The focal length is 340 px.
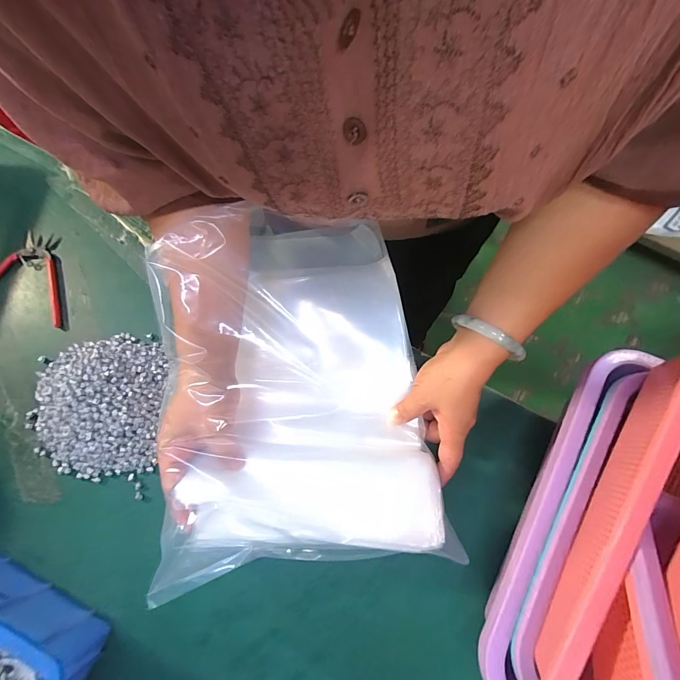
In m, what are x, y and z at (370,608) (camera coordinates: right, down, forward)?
(0.029, 0.261, 0.322)

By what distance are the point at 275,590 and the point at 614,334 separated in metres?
1.344

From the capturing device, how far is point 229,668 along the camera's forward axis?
311mm

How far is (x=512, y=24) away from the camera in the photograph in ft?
0.418

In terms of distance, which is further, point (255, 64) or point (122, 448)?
point (122, 448)

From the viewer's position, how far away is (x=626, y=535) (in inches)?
7.78

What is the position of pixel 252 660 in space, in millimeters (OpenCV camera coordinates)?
(-84, 306, 312)

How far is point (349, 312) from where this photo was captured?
1.264 feet

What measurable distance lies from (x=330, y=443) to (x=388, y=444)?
59mm

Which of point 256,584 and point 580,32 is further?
point 256,584

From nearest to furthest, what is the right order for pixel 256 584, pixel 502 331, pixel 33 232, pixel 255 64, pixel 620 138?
pixel 255 64, pixel 620 138, pixel 502 331, pixel 256 584, pixel 33 232

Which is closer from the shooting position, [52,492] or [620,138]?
[620,138]

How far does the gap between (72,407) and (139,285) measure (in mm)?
172

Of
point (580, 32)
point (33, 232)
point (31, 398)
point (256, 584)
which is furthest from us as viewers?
point (33, 232)

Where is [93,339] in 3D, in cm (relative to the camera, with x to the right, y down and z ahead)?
(-30.5, 0.0, 40.4)

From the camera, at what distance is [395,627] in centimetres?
31.8

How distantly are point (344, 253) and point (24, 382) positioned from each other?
419 millimetres

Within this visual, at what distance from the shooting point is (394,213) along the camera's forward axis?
0.231 metres

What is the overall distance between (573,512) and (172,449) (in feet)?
1.069

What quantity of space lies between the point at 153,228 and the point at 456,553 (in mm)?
403

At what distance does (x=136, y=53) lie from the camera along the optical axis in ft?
0.511

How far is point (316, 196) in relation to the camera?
0.218 m

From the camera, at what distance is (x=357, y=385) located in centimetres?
36.6
